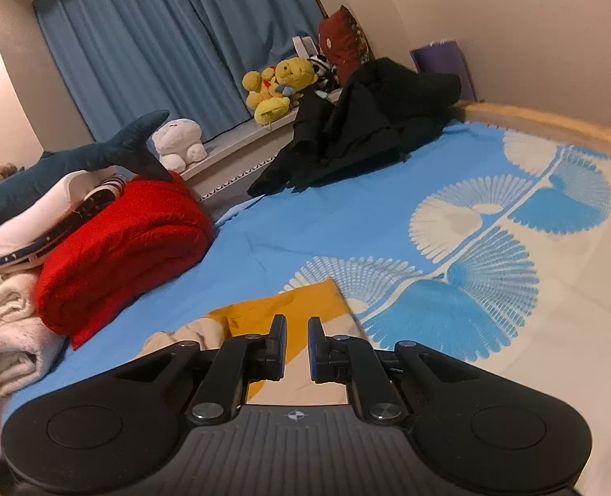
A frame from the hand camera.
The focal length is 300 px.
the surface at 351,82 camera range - 77 cm
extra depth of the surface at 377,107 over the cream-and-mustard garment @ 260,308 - 26 cm
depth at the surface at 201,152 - 114 cm
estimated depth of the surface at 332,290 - 43 cm
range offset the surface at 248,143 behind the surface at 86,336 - 48 cm
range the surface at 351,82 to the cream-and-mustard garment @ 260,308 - 68 cm
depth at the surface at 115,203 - 69 cm
